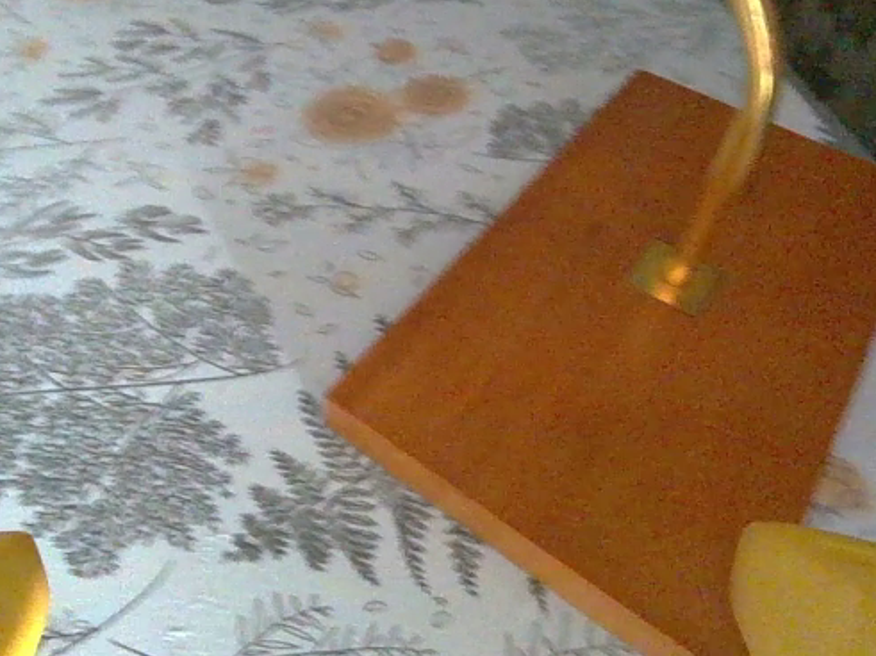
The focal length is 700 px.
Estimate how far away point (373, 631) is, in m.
0.17
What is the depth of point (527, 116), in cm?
30.8
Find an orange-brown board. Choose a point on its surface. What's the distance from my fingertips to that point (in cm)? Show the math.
Where the fingertips would meet: at (390, 564), depth ≈ 9.3 cm
Orange-brown board: at (644, 389), depth ≈ 20.0 cm
Ahead = object depth − fingertip depth = 20.0 − 9.3 = 10.7 cm
Right of the fingertips ≈ 7.5 cm
Down from the fingertips ≈ -0.9 cm
Straight-line distance = √(ahead² + right² + down²) = √(10.7² + 7.5² + (-0.9)²) = 13.1 cm
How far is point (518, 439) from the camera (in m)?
0.19
